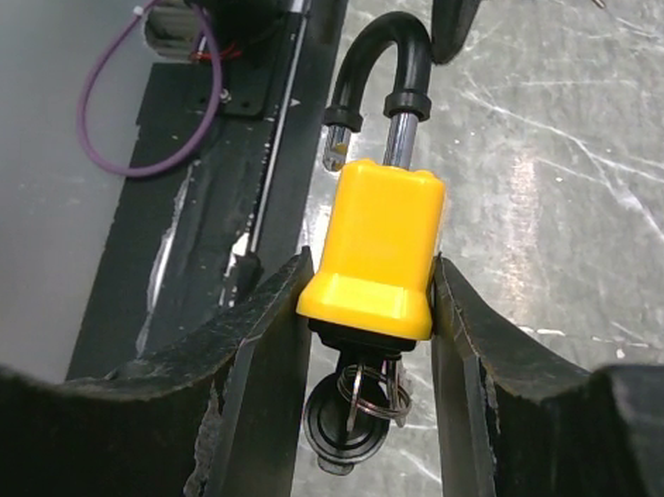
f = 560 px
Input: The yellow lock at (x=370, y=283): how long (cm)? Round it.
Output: 3
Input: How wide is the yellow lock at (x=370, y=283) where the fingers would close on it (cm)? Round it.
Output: 2
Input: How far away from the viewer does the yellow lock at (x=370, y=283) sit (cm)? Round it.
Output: 11
